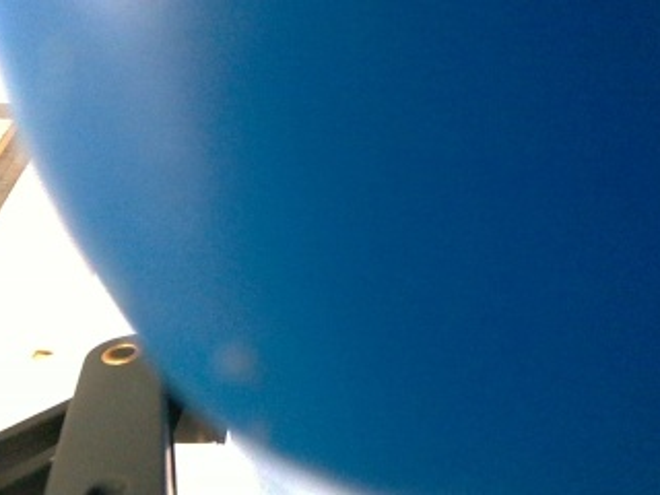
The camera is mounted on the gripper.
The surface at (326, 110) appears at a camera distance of 4.5 centimetres.
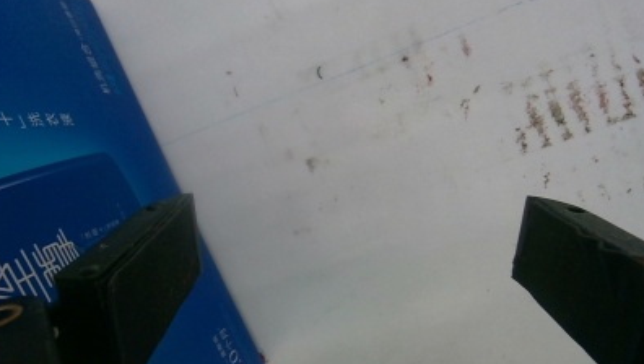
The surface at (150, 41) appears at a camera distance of 19.8 centimetres.
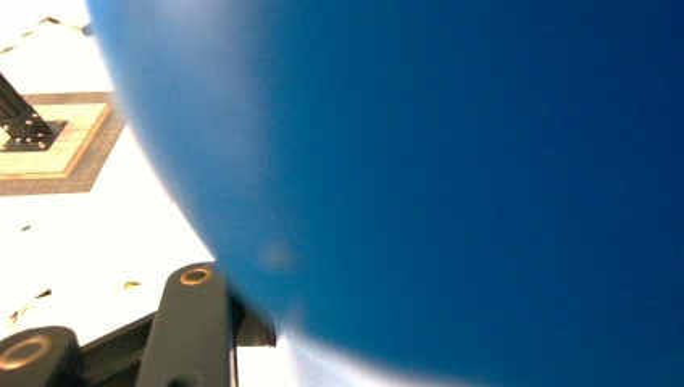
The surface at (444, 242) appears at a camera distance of 5.1 centimetres.
